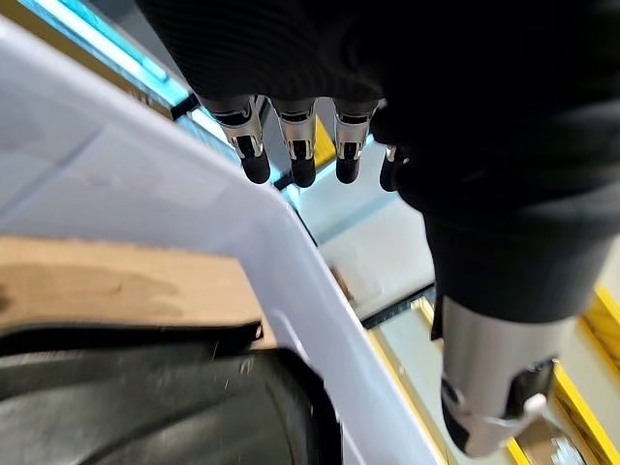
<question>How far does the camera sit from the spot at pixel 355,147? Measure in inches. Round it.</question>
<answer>About 7 in from the camera.</answer>
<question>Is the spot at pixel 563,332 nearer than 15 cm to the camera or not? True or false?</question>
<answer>true</answer>
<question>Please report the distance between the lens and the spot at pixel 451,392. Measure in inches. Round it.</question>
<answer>About 3 in.</answer>
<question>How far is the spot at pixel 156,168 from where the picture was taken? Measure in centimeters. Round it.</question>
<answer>Roughly 20 cm.</answer>
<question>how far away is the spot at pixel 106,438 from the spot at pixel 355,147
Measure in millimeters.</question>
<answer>Around 182 mm, point to point.</answer>
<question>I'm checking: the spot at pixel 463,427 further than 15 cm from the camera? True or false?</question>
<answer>false</answer>
